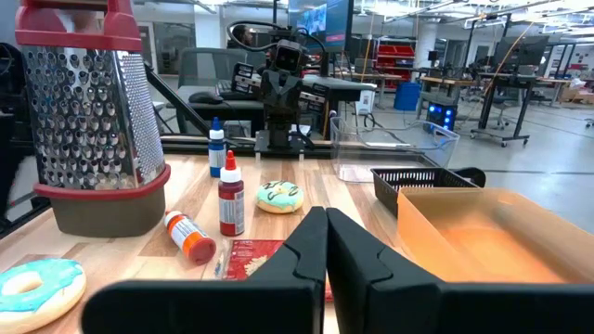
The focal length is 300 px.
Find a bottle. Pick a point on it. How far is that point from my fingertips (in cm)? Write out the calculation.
Where the fingertips would meet: at (326, 219), depth ≈ 10.9 cm
Bottle: at (229, 184), depth ≈ 39.7 cm
Forward = object depth - fingertip depth = 39.7 - 10.9 = 28.8 cm
Right of the fingertips ≈ -9.9 cm
Down from the fingertips ≈ 0.3 cm
Distance = √(forward² + right² + down²) = √(28.8² + (-9.9)² + 0.3²) = 30.5 cm
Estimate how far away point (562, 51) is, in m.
4.773
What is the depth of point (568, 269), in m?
0.368
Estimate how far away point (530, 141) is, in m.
4.428
